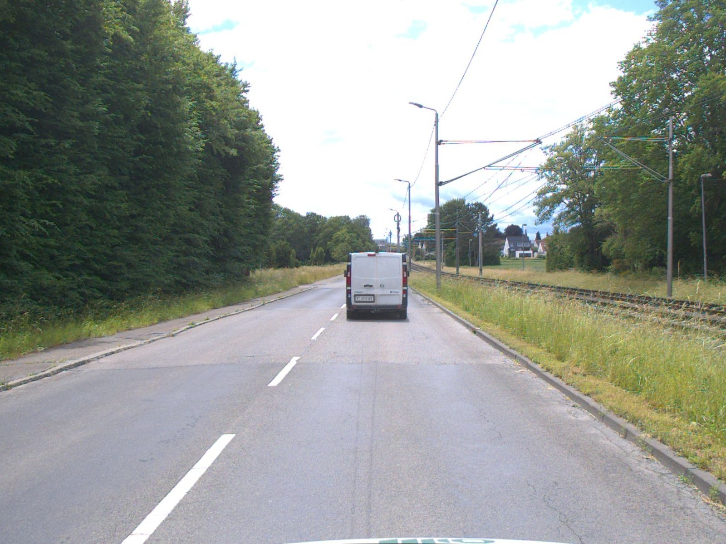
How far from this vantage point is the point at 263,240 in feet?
176

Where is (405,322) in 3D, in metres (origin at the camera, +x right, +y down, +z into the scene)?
(1.20, 1.33, 20.27)

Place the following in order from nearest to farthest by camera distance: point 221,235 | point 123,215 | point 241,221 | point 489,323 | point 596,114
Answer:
point 489,323 < point 123,215 < point 221,235 < point 241,221 < point 596,114

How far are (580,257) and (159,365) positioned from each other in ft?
231

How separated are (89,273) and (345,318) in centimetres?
883

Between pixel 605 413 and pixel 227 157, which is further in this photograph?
pixel 227 157

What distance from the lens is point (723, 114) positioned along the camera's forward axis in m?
40.2

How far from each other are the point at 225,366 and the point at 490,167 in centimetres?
2562

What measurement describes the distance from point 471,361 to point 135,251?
60.5 ft

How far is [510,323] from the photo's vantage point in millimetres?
16050

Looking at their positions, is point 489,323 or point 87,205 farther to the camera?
point 87,205

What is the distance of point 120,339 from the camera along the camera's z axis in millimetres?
16754

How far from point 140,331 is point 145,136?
1013 cm

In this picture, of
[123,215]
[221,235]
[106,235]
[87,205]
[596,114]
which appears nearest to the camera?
[87,205]

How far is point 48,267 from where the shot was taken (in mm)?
21860

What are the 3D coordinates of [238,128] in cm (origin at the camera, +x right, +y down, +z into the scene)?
(-655, -721, 3901)

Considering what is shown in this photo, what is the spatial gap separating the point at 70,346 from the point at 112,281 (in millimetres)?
10924

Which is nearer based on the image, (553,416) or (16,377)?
(553,416)

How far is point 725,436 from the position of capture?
19.7 ft

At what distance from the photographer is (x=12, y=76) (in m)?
17.5

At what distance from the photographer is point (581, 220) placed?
7416 centimetres

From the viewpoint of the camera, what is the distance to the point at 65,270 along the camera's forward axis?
77.4ft

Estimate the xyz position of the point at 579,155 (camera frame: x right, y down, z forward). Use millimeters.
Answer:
(22898, -11779, 76418)
